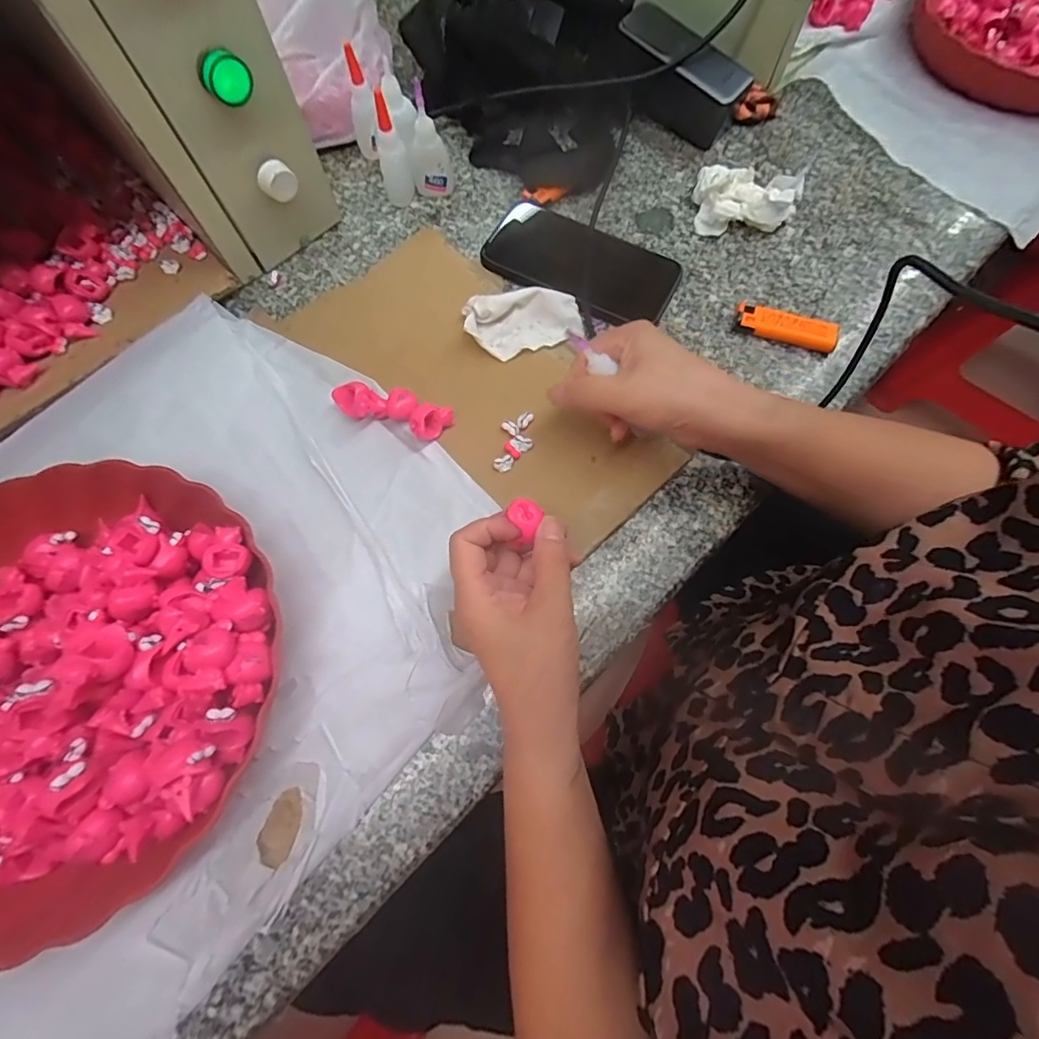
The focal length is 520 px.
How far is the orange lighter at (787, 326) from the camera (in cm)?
42.6
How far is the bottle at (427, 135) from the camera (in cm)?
45.0
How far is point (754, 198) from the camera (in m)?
0.45
